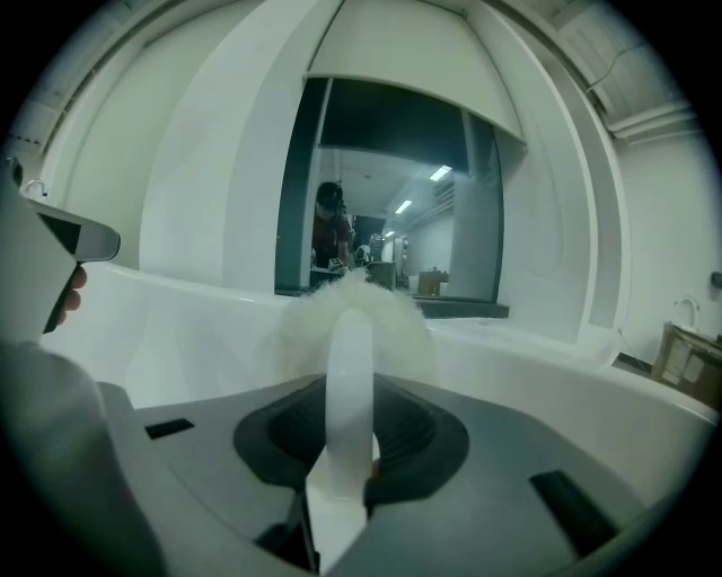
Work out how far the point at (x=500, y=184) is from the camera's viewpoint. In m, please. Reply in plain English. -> In this image, the depth of the point at (x=500, y=184) is roughly 0.538 meters.
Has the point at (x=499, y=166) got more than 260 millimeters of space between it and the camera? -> Yep.
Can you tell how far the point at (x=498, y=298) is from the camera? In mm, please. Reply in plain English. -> Measured from the camera, the point at (x=498, y=298) is 602 millimeters away.
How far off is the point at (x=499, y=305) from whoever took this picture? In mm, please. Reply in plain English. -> The depth of the point at (x=499, y=305) is 542 millimeters.
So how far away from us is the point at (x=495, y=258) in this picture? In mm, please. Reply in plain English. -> The camera is separated from the point at (x=495, y=258) by 603 millimeters.
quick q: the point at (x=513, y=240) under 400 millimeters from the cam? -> Nope.
